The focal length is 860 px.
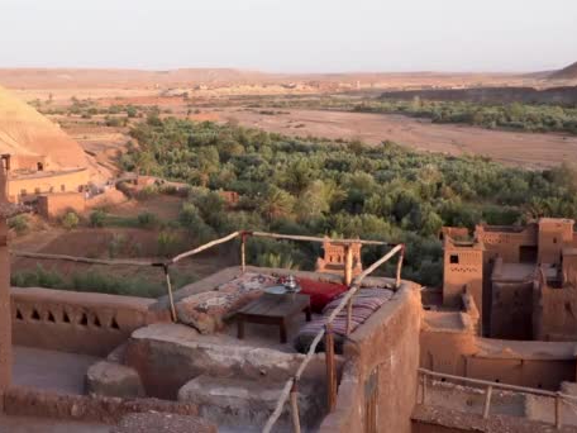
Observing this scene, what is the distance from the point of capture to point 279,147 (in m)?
50.1

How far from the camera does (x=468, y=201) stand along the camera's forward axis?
1214 inches

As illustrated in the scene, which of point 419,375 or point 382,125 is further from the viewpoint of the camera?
point 382,125

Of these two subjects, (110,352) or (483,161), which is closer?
(110,352)

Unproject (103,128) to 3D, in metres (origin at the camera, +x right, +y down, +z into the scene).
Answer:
(-11.77, -5.59, 53.97)

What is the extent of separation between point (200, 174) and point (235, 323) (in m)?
30.9

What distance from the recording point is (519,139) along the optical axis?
54.6 m

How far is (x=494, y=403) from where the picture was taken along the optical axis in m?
12.9

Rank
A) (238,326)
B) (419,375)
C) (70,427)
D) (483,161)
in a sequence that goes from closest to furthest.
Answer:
1. (70,427)
2. (238,326)
3. (419,375)
4. (483,161)

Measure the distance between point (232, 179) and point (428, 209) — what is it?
12503mm

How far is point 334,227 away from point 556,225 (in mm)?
7328

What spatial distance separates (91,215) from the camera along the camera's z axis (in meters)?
25.1

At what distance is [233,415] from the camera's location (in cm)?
617

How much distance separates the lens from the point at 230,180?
36.3 meters

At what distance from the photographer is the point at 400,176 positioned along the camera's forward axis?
115 feet

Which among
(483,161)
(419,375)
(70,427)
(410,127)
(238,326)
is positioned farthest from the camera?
(410,127)

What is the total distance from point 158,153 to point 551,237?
101 ft

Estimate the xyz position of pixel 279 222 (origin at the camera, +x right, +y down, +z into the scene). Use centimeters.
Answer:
(-29, 17, 2568)

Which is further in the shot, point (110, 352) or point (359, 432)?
point (110, 352)

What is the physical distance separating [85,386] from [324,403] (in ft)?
6.60

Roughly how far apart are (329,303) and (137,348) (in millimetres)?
1754

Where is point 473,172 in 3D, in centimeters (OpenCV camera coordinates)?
(766, -180, 3566)

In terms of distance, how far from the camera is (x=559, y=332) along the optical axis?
15400 millimetres
